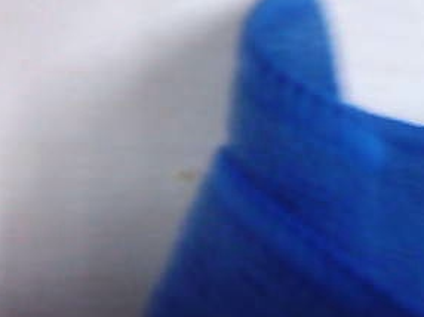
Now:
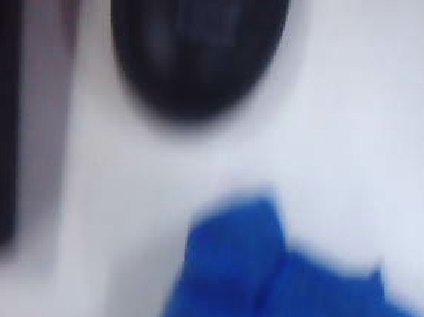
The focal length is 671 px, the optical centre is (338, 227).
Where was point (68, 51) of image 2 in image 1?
out of view
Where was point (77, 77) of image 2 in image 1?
out of view
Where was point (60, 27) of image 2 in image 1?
out of view
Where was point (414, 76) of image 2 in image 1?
out of view
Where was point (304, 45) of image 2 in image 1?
out of view
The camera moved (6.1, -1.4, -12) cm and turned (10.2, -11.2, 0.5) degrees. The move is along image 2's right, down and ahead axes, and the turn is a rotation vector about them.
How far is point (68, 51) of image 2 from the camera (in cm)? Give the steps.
In image 1: out of view, so can't triangulate
Depth by eye ≈ 24.0 cm
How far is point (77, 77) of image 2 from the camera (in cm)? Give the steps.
In image 1: out of view, so can't triangulate
Depth by eye ≈ 24.1 cm
